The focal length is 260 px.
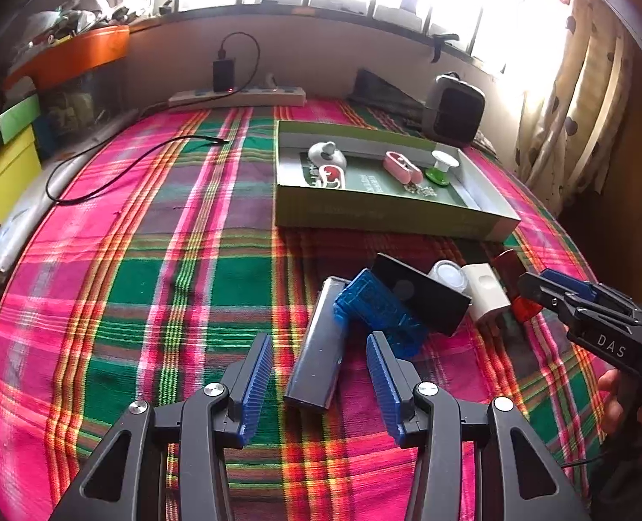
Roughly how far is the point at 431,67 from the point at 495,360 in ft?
2.093

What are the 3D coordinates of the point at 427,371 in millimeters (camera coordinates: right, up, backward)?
(62, -63, -133)

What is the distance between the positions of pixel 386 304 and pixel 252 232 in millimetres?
107

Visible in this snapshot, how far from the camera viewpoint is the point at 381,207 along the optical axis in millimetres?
185

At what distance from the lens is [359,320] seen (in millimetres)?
136

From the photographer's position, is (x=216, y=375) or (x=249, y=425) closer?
(x=249, y=425)

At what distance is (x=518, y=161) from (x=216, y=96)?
70.1 cm

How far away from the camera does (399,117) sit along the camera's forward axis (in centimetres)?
49.0

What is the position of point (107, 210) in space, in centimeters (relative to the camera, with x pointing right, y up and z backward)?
(-19.7, 4.9, -18.1)

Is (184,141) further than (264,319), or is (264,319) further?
(184,141)

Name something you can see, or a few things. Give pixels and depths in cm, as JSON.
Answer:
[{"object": "black flat slab", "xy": [421, 292], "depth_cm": 14.4}, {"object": "blue translucent block", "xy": [378, 311], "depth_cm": 13.3}, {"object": "dark grey flat bar", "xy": [316, 343], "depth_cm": 12.6}]

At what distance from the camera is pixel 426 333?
14.1 cm

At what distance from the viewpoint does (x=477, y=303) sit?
156 millimetres

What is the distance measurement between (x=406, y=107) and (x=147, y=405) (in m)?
0.629

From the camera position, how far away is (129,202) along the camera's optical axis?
19.2 centimetres

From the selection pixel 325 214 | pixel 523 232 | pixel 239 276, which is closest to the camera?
pixel 239 276

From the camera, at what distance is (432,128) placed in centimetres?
40.4

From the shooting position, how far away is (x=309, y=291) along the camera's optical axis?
159mm
